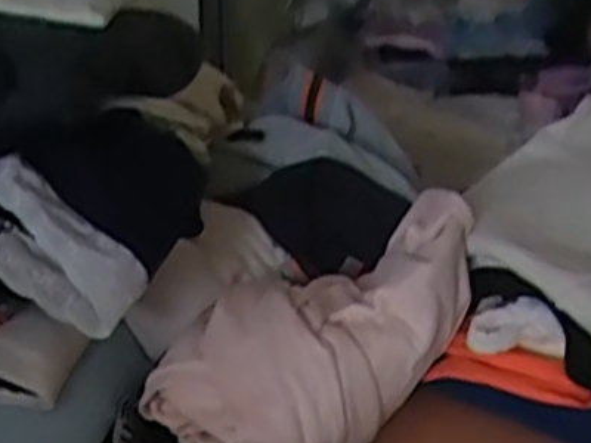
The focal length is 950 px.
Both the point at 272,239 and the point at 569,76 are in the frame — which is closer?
the point at 272,239

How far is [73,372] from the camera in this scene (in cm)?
59.9

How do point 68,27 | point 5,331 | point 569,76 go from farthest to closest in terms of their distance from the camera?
point 569,76
point 68,27
point 5,331

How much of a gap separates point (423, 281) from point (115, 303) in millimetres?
191

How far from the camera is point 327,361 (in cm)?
56.0

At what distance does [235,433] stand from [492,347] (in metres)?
0.20

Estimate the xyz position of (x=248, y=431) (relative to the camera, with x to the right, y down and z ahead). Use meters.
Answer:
(-0.026, 0.119, 0.536)

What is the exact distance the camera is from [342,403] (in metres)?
0.55

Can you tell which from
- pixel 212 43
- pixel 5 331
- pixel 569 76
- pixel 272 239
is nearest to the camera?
pixel 5 331

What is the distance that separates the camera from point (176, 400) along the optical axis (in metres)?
0.57

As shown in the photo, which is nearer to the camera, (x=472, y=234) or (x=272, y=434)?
(x=272, y=434)

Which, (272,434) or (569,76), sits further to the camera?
(569,76)

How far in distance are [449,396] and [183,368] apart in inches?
7.51

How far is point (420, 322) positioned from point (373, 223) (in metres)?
0.18

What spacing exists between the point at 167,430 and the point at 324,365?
10.8cm

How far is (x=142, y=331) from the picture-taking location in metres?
0.67

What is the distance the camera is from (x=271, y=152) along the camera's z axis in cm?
82.0

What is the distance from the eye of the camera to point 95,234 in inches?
23.57

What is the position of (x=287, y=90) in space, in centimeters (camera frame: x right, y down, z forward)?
(-0.7, -11.9, 87.7)

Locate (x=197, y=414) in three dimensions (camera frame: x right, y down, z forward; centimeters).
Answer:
(-5.7, 11.3, 55.7)

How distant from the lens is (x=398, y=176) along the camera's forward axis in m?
0.80

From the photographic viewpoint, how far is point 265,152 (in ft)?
2.69

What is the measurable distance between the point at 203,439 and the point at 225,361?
0.05 m
